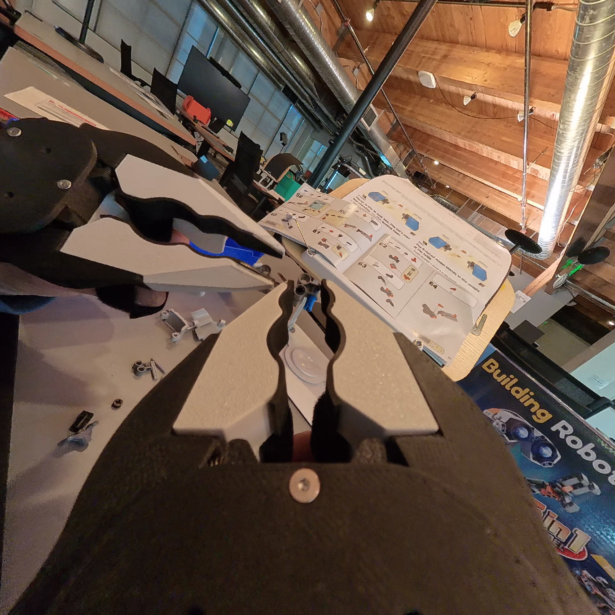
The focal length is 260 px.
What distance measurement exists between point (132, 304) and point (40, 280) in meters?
0.056

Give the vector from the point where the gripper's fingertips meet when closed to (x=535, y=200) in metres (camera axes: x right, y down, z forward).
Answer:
(3.859, -1.789, 4.217)

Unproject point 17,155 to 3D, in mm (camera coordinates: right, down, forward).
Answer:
(-147, -77, 131)

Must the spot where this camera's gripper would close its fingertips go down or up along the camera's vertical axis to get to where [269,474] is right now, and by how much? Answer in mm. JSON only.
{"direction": "down", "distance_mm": 48}

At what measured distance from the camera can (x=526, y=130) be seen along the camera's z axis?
9.821ft

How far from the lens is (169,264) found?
13.0 centimetres

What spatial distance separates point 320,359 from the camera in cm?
51.0

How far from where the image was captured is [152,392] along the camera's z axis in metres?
0.072

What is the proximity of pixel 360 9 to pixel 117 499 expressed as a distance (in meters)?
5.890

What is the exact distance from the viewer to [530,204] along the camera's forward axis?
469.3cm

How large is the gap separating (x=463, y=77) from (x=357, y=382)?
4737mm

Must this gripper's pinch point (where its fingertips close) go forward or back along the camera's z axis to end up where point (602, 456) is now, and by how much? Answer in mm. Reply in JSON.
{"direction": "forward", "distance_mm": 132}

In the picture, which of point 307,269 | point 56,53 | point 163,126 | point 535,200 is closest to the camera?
point 307,269

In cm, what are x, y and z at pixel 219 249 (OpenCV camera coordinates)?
(-6.4, -4.2, 18.8)

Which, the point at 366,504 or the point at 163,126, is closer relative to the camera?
the point at 366,504

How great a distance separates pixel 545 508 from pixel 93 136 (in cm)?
54.3

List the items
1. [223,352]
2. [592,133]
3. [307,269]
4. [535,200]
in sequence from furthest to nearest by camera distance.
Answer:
1. [535,200]
2. [592,133]
3. [307,269]
4. [223,352]

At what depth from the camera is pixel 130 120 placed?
1.256m

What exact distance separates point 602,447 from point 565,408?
0.148ft

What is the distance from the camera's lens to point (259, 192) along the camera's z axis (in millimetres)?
2904

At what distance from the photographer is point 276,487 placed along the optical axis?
4.9 cm

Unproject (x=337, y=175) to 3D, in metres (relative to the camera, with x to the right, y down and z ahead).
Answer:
(0.427, -1.871, 3.644)

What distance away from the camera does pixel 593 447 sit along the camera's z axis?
0.290 metres

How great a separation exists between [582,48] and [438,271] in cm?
255.4

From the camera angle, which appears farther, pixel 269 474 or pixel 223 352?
pixel 223 352

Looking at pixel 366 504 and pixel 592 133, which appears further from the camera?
pixel 592 133

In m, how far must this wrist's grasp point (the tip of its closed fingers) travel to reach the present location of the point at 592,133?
3.650
